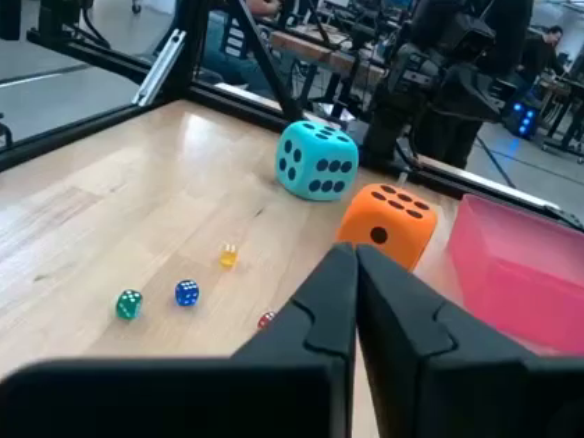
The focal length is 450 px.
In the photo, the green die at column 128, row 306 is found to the left of the gripper.
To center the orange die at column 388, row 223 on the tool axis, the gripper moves 5.6 cm right and 12.6 cm down.
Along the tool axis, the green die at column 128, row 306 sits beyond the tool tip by 16.6 cm.
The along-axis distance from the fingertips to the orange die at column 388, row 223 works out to 28.8 cm.
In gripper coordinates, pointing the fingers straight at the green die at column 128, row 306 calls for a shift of 14.1 cm left and 13.2 cm down.
